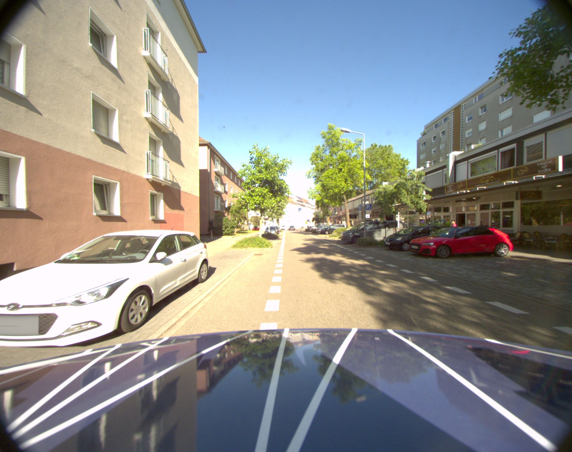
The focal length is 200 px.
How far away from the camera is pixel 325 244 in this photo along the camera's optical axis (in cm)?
1766

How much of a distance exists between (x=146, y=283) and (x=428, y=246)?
34.9ft

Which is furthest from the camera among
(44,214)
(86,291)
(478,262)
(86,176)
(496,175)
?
(496,175)

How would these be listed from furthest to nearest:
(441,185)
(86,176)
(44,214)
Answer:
(441,185), (86,176), (44,214)

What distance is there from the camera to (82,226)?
6.48 metres

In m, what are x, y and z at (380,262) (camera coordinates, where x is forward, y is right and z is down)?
(9.34, 4.33, 1.57)

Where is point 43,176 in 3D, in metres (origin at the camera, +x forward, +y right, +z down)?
(5.44, -6.60, -1.41)

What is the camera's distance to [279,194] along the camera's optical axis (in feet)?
55.4

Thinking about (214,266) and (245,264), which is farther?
(245,264)

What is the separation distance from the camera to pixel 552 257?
350 inches

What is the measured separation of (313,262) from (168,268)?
6.20m

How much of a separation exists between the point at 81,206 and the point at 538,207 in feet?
73.9

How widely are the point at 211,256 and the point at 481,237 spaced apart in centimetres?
1309

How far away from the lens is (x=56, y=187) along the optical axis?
575cm

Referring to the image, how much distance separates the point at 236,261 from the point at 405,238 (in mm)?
9563

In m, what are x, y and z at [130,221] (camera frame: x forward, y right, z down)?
(8.47, -6.59, -0.26)

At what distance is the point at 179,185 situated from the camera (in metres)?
12.4

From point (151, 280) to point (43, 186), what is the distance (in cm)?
511

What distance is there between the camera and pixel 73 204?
20.3 ft

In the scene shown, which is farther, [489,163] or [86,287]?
[489,163]

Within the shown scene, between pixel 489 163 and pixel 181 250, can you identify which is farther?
pixel 489 163

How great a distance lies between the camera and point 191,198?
1397cm

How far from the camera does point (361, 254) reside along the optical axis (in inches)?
467
